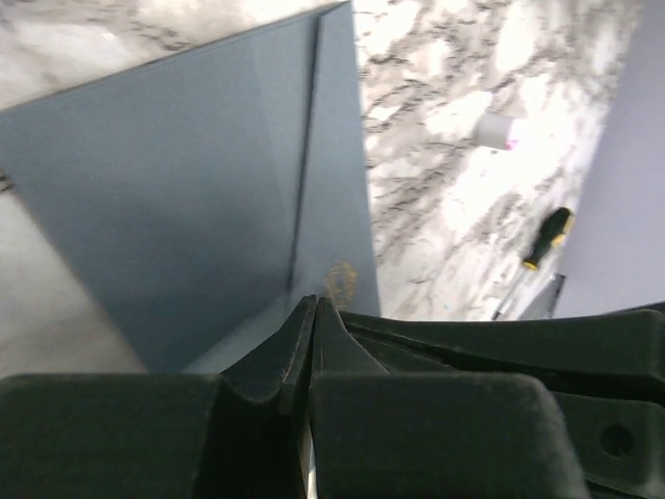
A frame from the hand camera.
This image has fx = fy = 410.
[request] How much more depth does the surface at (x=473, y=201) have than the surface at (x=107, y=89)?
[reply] About 192 mm.
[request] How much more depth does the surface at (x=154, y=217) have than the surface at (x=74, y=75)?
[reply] About 23 mm.
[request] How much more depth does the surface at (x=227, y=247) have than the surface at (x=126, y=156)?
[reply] About 32 mm.
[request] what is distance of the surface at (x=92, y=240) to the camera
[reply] About 101 mm.
